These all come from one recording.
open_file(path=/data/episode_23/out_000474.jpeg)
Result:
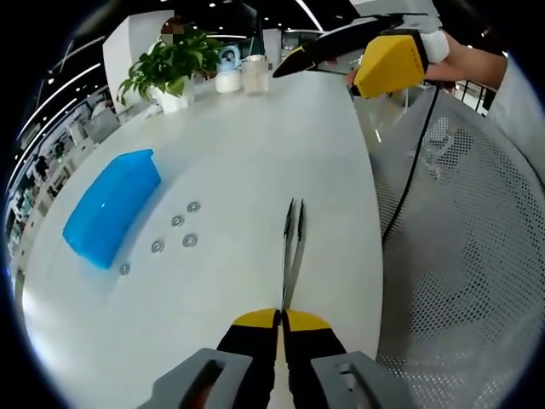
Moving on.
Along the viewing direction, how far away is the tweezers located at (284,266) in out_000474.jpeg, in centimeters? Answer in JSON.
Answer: {"result_cm": 15.5}
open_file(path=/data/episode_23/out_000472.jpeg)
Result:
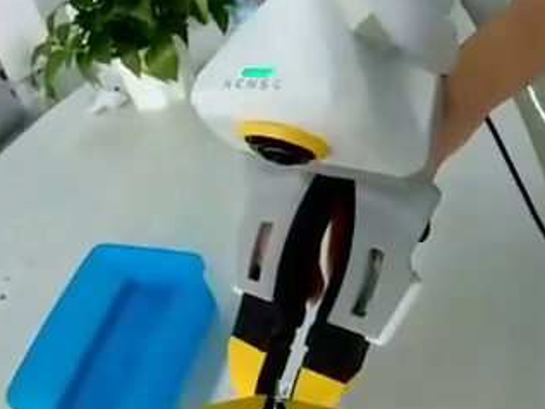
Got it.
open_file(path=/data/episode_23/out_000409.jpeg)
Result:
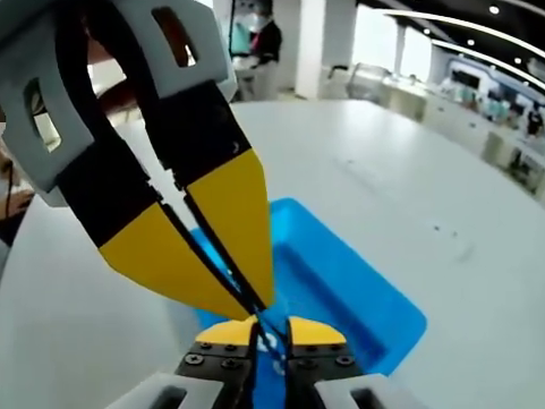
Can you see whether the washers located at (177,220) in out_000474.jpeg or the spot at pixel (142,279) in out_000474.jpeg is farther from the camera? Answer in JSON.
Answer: {"result": "washers located at (177,220) in out_000474.jpeg"}
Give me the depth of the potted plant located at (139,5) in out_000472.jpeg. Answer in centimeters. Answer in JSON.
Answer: {"result_cm": 48.5}
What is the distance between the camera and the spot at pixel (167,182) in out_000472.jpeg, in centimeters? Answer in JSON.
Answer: {"result_cm": 46.2}
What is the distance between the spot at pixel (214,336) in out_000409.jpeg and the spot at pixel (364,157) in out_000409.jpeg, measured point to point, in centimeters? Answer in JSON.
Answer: {"result_cm": 46.6}
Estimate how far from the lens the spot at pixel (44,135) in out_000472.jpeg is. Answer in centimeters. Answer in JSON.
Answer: {"result_cm": 74.9}
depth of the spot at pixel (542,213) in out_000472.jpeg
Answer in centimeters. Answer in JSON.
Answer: {"result_cm": 29.1}
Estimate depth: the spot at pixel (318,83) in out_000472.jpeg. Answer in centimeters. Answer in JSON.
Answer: {"result_cm": 9.7}
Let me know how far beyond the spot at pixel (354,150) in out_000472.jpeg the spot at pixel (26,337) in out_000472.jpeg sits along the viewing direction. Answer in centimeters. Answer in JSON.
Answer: {"result_cm": 20.7}
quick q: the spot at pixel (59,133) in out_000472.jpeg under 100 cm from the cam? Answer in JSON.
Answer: {"result": true}
